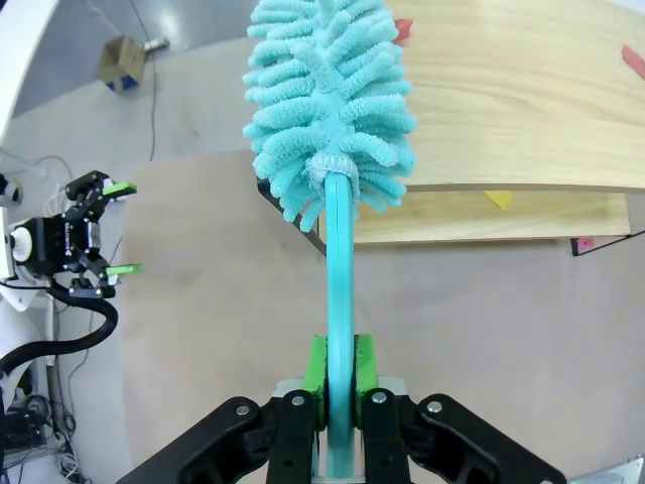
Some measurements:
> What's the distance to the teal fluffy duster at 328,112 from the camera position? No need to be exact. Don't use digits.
Five inches.
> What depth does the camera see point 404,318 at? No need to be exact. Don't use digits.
Twenty-one inches.
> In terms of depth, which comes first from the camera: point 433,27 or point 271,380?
Point 433,27.
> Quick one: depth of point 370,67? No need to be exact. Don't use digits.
Five inches.
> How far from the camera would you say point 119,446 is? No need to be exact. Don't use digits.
Fifty-seven inches.
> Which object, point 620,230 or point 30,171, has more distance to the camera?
Point 30,171.
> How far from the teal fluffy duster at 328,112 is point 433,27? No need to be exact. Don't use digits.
Seven inches.
